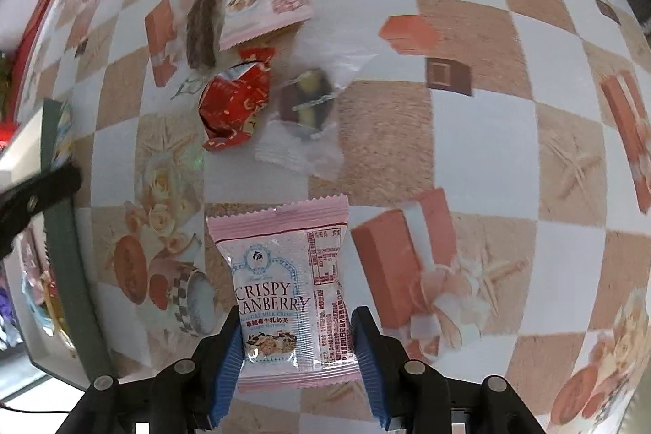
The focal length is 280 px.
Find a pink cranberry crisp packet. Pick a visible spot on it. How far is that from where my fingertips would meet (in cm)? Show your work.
Where the fingertips would meet: at (302, 318), depth: about 12.9 cm
Pink cranberry crisp packet: at (285, 290), depth: about 11.3 cm
Forward = object depth - fingertip depth = 11.3 - 12.9 = -1.6 cm
Right of the fingertips: about -0.7 cm
Down from the fingertips: about -1.7 cm
Straight-line distance = sqrt(forward^2 + right^2 + down^2) = sqrt((-1.6)^2 + (-0.7)^2 + (-1.7)^2) = 2.4 cm
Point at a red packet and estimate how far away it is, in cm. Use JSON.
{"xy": [235, 106], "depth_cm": 12.7}
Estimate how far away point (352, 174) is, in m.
0.131
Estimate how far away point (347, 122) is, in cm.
12.8
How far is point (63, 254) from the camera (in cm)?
16.5
